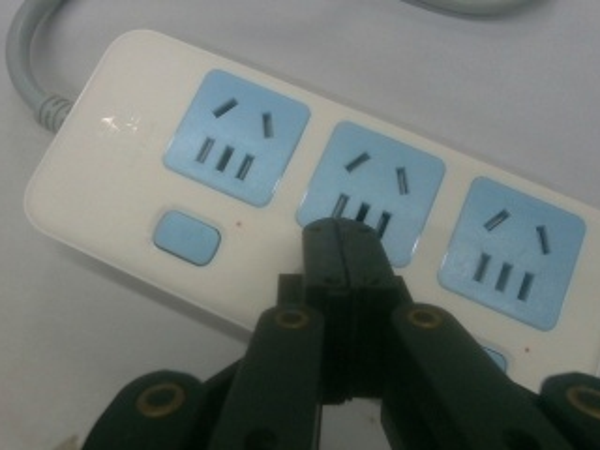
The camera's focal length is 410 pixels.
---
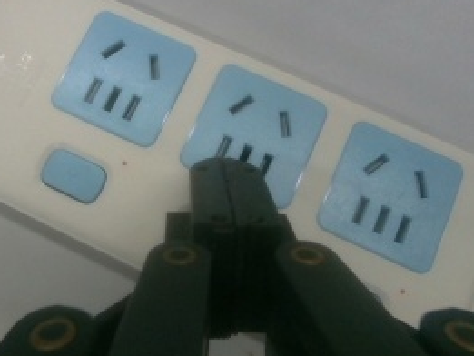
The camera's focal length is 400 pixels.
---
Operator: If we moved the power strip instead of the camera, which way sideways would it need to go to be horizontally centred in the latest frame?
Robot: Right
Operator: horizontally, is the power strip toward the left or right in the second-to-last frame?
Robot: Left
